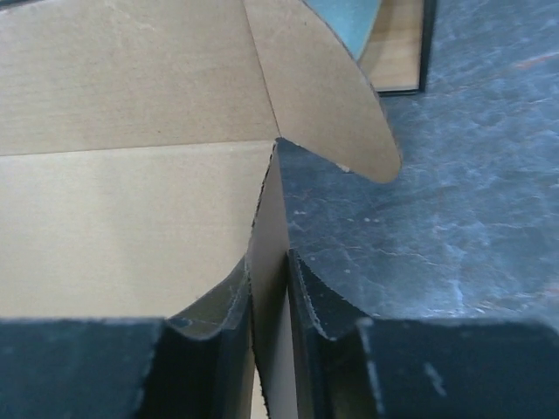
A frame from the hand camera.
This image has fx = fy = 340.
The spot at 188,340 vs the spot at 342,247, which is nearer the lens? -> The spot at 188,340.
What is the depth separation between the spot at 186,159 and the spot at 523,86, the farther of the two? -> 59 mm.
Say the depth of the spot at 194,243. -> 208 mm.
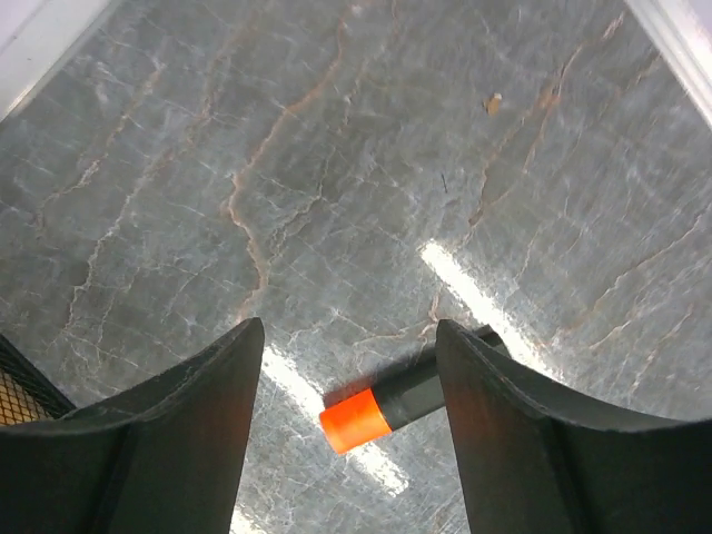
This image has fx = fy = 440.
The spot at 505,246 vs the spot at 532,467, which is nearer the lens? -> The spot at 532,467.
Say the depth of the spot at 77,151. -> 217 mm.
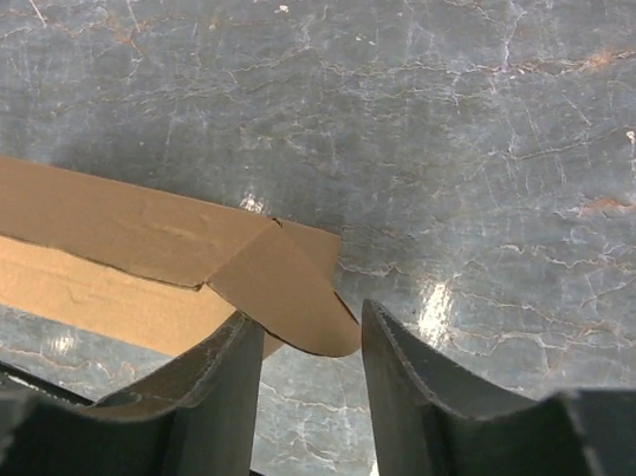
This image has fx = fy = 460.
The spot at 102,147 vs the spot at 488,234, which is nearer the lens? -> The spot at 488,234.
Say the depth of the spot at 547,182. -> 322 mm.
